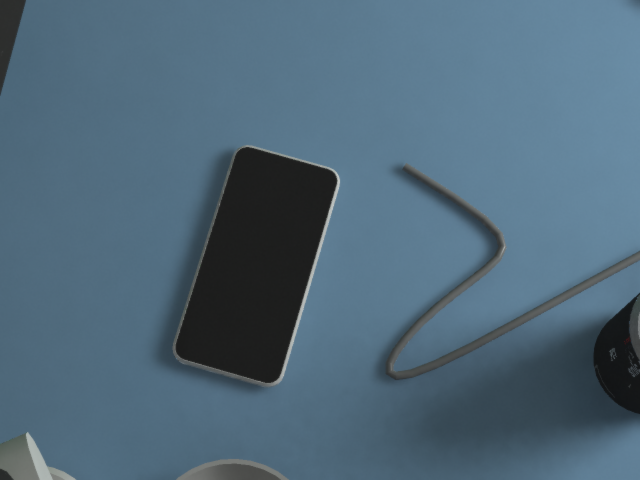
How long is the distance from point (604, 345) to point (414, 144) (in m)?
0.20

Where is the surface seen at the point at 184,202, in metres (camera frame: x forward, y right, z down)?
(0.994, -0.094, -0.026)

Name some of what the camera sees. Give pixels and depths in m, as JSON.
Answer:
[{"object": "phone", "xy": [256, 266], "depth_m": 0.975}]

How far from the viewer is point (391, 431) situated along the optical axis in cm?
95.7

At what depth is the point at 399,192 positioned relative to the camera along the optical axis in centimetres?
100.1

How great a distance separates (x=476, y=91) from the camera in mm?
1023

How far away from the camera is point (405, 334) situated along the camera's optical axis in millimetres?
970

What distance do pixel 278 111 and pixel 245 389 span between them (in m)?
0.20

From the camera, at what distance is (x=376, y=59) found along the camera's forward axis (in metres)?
1.03

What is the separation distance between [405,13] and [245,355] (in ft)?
0.91

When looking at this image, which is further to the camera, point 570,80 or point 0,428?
point 570,80

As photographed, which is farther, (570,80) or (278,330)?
(570,80)

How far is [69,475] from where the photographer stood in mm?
912

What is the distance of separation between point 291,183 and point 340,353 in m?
0.12

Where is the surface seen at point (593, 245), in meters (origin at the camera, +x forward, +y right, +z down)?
(0.996, 0.190, 0.004)

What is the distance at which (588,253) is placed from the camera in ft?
3.26

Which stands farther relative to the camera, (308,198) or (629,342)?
(308,198)

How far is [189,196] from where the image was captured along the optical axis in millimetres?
996
